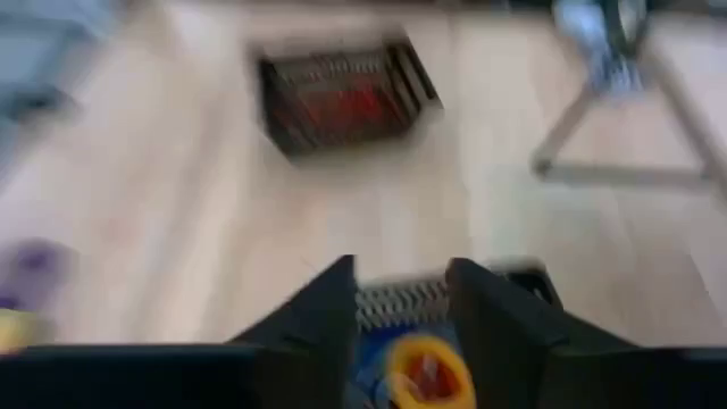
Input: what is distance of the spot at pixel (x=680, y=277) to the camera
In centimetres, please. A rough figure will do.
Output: 30 centimetres
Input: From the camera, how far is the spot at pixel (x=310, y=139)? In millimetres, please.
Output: 320 millimetres
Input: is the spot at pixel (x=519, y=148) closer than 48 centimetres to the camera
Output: yes
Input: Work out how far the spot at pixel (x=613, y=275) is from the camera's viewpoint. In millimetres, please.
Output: 296 millimetres
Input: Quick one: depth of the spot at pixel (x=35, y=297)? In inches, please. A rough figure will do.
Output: 10 inches
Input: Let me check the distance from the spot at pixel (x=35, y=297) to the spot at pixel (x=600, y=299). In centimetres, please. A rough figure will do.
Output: 42 centimetres
